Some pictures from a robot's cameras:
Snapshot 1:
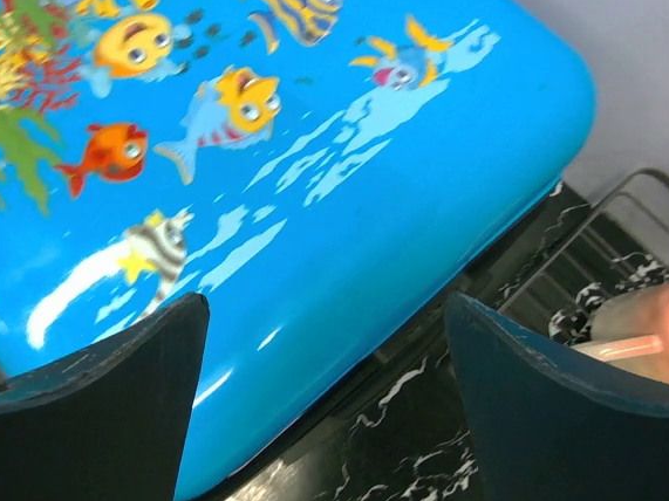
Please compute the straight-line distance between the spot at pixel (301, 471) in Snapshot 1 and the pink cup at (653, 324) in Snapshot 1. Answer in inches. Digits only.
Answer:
12.2
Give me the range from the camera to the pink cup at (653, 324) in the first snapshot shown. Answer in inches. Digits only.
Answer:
14.0
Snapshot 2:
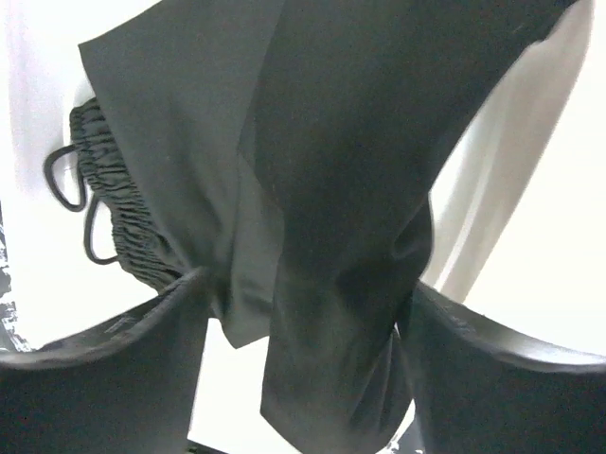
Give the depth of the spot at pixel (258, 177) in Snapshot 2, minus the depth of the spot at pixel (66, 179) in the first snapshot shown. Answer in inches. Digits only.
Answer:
-2.3
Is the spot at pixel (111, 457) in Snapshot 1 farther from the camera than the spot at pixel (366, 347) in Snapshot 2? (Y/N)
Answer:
N
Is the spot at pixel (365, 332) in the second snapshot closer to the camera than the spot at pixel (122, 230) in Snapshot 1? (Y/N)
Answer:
Y
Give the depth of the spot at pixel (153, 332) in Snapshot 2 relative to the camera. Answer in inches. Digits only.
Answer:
3.5
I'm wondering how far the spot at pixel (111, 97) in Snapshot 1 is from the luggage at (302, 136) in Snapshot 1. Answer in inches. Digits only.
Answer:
4.5
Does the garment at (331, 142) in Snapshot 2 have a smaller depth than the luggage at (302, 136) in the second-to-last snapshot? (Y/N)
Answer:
Y
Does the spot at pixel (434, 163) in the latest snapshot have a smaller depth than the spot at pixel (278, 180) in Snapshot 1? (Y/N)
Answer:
Y
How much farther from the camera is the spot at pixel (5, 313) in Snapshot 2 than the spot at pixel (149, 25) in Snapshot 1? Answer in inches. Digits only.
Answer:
4.3
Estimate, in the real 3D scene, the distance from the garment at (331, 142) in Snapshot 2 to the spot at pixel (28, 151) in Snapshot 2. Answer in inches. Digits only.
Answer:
7.3
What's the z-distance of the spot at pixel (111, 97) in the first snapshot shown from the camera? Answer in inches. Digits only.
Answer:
10.4
